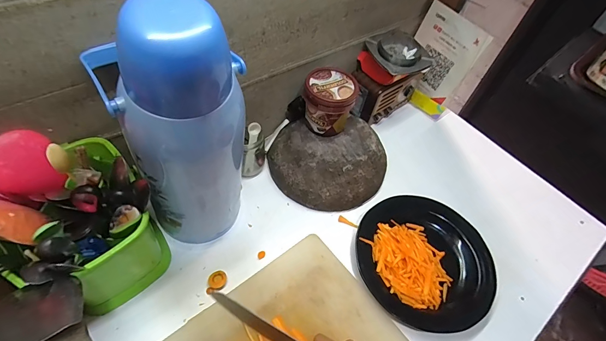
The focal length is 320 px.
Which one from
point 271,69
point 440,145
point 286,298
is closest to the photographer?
point 286,298

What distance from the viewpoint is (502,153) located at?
0.745 meters

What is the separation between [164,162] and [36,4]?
0.585 ft

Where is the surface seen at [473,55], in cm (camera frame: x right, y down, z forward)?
(37.3, -25.1, 71.0)

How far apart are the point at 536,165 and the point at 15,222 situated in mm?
1951

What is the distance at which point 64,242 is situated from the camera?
36.0 centimetres

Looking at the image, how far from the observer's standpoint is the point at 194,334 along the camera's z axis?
1.480 ft

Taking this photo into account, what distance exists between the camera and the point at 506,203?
0.685m

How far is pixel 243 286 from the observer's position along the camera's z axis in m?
0.496

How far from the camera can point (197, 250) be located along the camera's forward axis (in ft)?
1.744

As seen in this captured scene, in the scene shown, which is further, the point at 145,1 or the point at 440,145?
the point at 440,145

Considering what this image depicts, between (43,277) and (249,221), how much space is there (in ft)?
0.982

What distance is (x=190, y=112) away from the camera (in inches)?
12.00

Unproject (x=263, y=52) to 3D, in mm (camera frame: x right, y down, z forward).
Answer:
(-62, -189, 519)

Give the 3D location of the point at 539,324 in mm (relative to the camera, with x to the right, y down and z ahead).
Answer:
(375, 244, 515)

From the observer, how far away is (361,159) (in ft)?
1.982

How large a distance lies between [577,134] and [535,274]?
0.827m

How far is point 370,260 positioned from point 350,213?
0.339ft

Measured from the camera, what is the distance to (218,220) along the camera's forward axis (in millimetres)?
519

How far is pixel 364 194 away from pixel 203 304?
0.329 metres

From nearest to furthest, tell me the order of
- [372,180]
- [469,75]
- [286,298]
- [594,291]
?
[286,298] < [372,180] < [594,291] < [469,75]

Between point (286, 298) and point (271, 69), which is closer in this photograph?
point (286, 298)
